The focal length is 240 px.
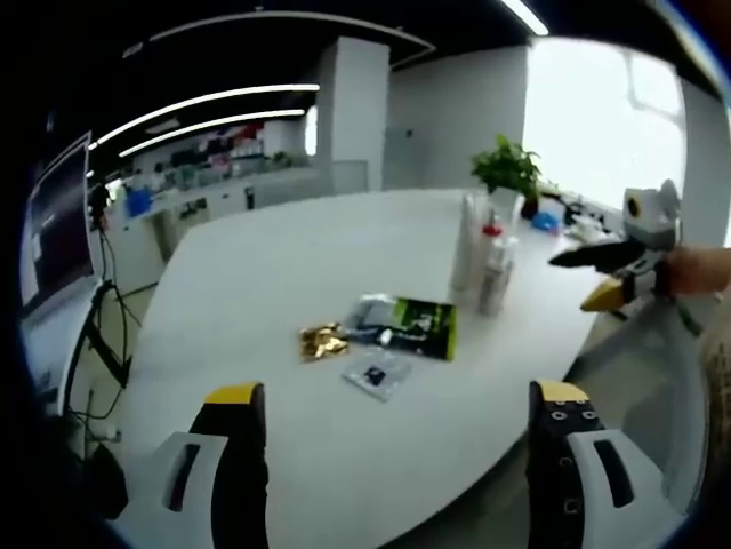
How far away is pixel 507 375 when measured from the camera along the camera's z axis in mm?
268

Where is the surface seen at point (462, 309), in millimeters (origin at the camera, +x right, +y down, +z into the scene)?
(121, 46, 390)

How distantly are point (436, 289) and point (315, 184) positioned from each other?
3.571 ft

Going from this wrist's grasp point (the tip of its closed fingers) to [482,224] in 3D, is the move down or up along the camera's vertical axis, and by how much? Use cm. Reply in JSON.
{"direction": "up", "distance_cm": 13.9}

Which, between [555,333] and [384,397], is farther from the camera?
[555,333]

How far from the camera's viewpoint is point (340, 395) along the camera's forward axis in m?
0.24

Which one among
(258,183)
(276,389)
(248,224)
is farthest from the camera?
(258,183)

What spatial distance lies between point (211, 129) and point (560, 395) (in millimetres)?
5641

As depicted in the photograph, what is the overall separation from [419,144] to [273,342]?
3231 millimetres

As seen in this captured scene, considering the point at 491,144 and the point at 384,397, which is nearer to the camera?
the point at 384,397

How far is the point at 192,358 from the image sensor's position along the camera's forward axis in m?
0.25

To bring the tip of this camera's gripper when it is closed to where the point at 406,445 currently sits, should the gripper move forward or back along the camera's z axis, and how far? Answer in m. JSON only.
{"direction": "forward", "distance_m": 0.071}

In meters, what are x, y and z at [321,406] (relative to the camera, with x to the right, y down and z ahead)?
(-0.073, 0.134, 0.229)

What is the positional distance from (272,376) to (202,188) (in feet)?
9.64

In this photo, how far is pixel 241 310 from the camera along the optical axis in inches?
14.02

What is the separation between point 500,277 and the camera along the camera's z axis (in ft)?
1.10

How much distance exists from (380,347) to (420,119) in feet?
10.76

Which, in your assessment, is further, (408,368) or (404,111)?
(404,111)

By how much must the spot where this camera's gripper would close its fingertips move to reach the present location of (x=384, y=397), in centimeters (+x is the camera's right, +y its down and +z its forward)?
(-0.3, 7.6, 12.0)

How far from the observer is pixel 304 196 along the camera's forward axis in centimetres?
122.8

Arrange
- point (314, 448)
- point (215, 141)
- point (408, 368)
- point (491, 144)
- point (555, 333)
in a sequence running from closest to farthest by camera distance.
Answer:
point (314, 448) < point (408, 368) < point (555, 333) < point (491, 144) < point (215, 141)

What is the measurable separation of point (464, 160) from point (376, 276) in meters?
2.60

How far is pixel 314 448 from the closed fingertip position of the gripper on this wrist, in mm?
143

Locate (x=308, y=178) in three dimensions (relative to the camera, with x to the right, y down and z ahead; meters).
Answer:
(-0.441, -0.563, 1.199)

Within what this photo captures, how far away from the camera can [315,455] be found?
178 mm

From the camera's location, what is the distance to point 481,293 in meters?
0.37

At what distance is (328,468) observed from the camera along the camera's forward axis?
16.9 cm
